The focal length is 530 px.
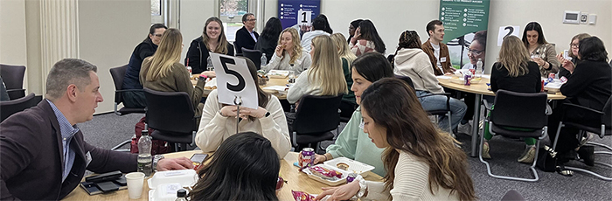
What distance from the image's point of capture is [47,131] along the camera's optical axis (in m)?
1.97

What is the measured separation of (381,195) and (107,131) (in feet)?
15.0

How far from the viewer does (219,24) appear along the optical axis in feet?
21.1

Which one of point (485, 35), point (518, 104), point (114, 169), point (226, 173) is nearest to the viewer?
point (226, 173)

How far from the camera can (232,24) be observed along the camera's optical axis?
9828mm

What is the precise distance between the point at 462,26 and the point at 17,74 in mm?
6339

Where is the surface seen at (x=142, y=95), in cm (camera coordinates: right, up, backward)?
(-154, 5, -495)

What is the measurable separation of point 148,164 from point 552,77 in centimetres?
494

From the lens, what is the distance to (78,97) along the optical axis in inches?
85.4

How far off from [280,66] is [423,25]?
3.66 m

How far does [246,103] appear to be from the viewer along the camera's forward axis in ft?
8.00

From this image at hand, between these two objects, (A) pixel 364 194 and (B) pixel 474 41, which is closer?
(A) pixel 364 194

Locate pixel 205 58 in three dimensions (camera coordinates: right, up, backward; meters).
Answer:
(-1.18, 0.50, -6.23)

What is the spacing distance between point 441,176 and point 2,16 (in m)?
5.55

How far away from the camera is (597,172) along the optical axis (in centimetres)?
503

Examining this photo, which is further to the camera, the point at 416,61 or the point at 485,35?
the point at 485,35

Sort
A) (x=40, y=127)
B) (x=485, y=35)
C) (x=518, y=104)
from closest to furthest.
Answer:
(x=40, y=127), (x=518, y=104), (x=485, y=35)

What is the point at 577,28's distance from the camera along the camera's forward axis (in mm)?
7234

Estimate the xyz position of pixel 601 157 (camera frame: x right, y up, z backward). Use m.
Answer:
(3.13, -0.61, -5.61)

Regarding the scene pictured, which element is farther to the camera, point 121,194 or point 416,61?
point 416,61

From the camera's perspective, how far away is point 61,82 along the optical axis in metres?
2.13

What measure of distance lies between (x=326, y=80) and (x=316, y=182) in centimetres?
197

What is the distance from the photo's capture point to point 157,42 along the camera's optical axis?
18.8 feet
